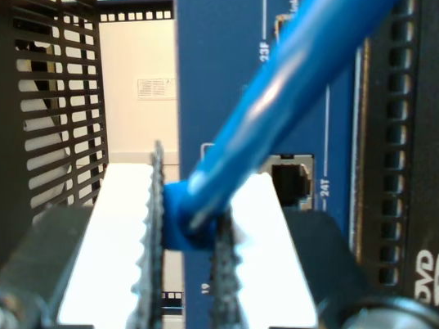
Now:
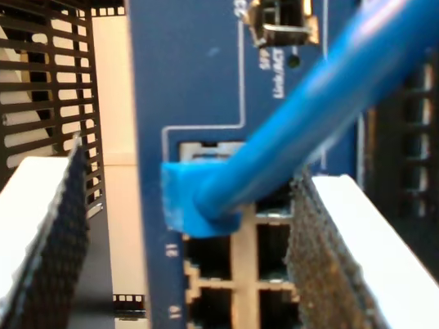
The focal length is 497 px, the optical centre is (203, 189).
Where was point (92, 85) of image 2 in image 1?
[99, 91]
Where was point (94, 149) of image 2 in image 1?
[100, 151]
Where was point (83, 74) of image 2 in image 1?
[90, 81]
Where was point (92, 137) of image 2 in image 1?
[99, 140]
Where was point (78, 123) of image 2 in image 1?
[86, 127]
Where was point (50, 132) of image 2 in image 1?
[62, 137]
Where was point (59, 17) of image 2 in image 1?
[69, 28]
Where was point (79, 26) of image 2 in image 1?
[87, 36]
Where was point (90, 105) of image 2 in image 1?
[96, 110]
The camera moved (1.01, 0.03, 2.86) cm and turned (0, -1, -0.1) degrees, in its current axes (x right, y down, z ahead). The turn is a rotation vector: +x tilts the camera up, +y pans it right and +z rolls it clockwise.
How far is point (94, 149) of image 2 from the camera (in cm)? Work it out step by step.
Same point in image 1: (100, 151)
Lens distortion: small
Without the rotation = (100, 151) rotated by (0, 1, 0.1) degrees = (109, 151)
Parallax in x = 109 - 94 = 15 px
Pixels from centre = 109 - 203 = -94 px
Depth = (focal length * move right - pixels from centre * move ahead) / parallax = (497 * 1.01 - (-94) * 2.86) / 15 = (501.97 - (-268.84)) / 15 = 770.81 / 15 = 51.4 cm
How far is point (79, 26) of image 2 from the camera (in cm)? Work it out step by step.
Same point in image 1: (87, 36)
Lens distortion: small
Without the rotation = (87, 36) rotated by (0, 1, 0.1) degrees = (96, 36)
Parallax in x = 96 - 79 = 17 px
Pixels from centre = 96 - 203 = -107 px
Depth = (focal length * move right - pixels from centre * move ahead) / parallax = (497 * 1.01 - (-107) * 2.86) / 17 = (501.97 - (-306.02)) / 17 = 807.99 / 17 = 47.5 cm
